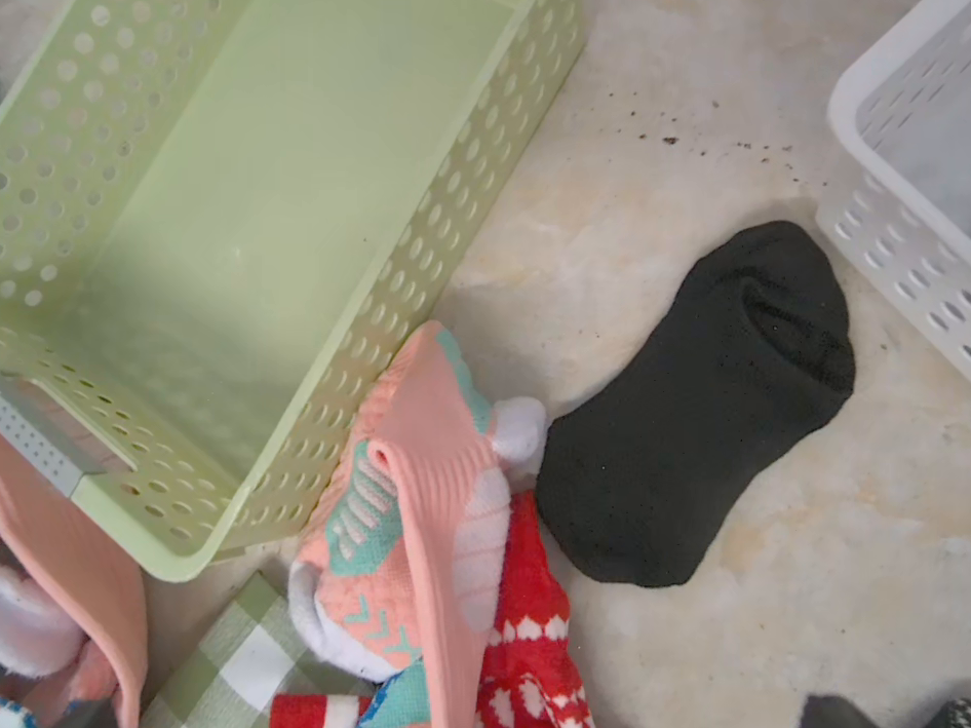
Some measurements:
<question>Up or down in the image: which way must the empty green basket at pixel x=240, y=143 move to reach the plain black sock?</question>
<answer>down</answer>
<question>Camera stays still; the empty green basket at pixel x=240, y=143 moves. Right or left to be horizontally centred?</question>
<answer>right</answer>
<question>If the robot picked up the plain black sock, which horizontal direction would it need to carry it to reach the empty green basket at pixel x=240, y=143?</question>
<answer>left</answer>
